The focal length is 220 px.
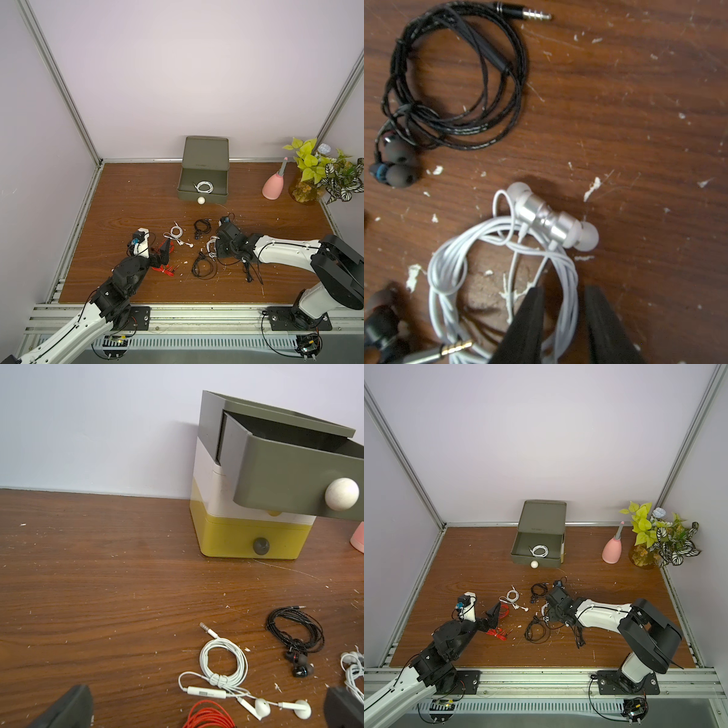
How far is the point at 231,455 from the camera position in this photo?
0.255 m

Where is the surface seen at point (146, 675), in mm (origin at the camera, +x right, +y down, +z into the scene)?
(-34, 122, 223)

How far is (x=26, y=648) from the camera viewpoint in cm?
24.1

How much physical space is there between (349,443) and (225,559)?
24.8 centimetres

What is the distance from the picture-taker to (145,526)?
45.4 centimetres

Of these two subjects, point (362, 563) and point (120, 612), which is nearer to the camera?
point (120, 612)

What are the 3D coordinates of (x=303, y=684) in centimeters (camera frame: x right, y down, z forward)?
(13.5, 14.3, 22.2)

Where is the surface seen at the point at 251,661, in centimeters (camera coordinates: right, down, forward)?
(8.0, 12.4, 24.1)

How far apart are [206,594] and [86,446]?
0.414 metres

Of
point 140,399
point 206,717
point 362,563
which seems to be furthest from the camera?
point 140,399

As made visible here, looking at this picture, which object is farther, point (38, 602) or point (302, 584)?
point (302, 584)

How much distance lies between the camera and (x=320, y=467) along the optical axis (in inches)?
7.90

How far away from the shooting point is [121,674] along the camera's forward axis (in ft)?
0.735

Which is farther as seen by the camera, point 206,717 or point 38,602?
point 38,602

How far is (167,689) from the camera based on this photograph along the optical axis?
21.3 centimetres

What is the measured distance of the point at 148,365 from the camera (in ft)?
1.552

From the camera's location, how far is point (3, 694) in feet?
0.678

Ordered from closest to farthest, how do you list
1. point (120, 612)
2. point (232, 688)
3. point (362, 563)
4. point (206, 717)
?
point (206, 717), point (232, 688), point (120, 612), point (362, 563)

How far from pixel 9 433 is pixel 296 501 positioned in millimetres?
556

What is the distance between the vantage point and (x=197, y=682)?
22.0 centimetres

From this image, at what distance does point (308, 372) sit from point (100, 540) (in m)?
0.571

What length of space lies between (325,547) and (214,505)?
11.70 inches

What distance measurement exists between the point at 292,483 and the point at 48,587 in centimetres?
31.1
